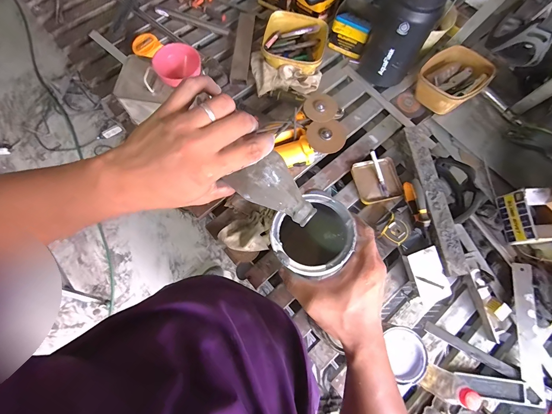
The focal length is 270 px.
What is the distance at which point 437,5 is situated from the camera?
60.0 cm

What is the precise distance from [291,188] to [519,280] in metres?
0.68

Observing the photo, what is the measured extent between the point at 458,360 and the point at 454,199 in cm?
38.9

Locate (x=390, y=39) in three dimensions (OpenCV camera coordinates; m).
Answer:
(0.283, -0.412, 0.677)

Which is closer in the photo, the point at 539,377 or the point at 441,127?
the point at 539,377

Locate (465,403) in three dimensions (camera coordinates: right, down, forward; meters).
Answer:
(0.311, 0.322, 0.450)

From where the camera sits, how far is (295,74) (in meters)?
0.76

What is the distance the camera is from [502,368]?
0.61 m

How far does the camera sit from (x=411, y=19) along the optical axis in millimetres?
633

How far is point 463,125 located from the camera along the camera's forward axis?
78.8 centimetres

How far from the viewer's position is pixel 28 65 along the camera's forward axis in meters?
1.74

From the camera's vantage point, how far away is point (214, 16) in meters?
0.88

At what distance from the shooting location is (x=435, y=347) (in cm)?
63.2

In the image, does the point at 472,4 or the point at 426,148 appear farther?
the point at 472,4

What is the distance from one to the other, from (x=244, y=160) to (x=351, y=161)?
54.9cm

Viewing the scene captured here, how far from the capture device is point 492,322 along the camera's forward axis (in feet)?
2.09

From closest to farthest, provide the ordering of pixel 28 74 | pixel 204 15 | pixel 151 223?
pixel 204 15 → pixel 151 223 → pixel 28 74

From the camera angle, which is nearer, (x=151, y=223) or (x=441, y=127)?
(x=441, y=127)

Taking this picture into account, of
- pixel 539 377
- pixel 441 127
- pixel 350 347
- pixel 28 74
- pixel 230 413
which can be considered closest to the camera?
pixel 230 413

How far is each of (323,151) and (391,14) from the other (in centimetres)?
35.2

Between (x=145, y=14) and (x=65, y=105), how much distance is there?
1285 millimetres

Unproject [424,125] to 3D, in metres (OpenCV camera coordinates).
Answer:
(0.434, -0.239, 0.800)

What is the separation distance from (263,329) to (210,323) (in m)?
0.08
